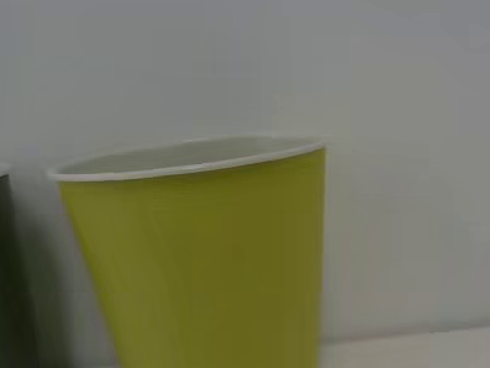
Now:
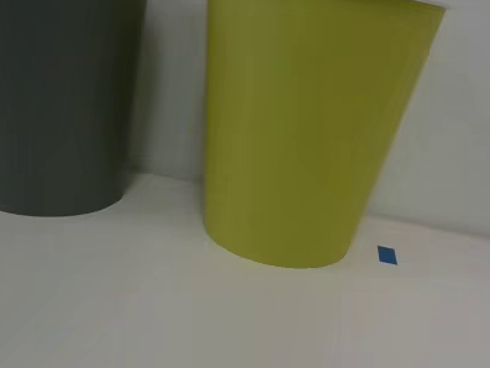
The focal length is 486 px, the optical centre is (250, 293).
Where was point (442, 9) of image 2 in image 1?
[320, 150]
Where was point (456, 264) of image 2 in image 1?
out of view
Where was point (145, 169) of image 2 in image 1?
[72, 366]
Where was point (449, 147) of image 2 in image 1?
[387, 251]
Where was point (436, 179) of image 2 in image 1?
[385, 285]
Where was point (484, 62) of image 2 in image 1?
[390, 162]
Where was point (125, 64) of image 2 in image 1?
[3, 290]
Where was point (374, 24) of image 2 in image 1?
[251, 193]
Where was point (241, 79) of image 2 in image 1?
[126, 284]
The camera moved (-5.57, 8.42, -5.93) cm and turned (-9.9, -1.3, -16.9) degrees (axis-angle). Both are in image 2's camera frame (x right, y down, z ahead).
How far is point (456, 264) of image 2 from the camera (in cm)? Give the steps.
Same point in image 1: out of view, so can't triangulate
Depth ~ 52.9 cm
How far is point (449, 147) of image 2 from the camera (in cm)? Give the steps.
Same point in image 1: (387, 251)
Lens distortion: small
Corrected for the turn = (387, 251) rotated by (9.9, 1.3, 16.9) degrees = (421, 210)
Disparity in y = 210 - 147 = 63 px
Pixels from centre = 210 - 293 = -83 px
Depth = (focal length * move down - pixels from centre * move ahead) / disparity = (486 * 8.42 - (-83) * (-5.93)) / 63 = (4092.12 - 492.19) / 63 = 3599.93 / 63 = 57.1 cm
